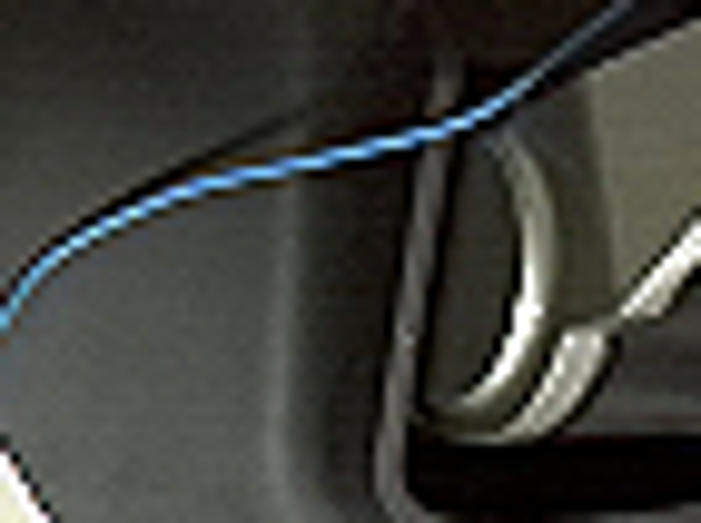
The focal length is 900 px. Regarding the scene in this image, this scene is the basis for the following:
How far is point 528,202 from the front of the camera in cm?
28.5

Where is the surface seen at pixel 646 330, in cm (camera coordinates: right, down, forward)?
(9.0, 2.1, 28.2)

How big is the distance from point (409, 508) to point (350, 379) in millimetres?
52

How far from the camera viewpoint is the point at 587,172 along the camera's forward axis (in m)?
0.276

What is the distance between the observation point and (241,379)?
0.331 m

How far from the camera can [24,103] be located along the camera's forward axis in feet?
0.960

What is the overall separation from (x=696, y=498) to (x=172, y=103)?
282 millimetres

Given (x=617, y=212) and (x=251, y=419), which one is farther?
(x=251, y=419)

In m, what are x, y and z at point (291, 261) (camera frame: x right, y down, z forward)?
(-0.022, 0.000, 0.331)

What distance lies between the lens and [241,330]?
32.9cm

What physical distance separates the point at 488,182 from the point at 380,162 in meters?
0.040

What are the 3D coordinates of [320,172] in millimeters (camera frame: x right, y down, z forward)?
(-11, -32, 325)

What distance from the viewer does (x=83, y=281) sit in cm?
30.6

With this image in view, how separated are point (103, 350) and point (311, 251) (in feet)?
0.270

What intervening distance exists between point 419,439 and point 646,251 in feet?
0.514

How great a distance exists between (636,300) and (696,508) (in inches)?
6.86

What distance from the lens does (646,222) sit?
0.860 ft

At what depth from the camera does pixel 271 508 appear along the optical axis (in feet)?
1.119

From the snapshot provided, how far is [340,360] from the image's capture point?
0.330 meters
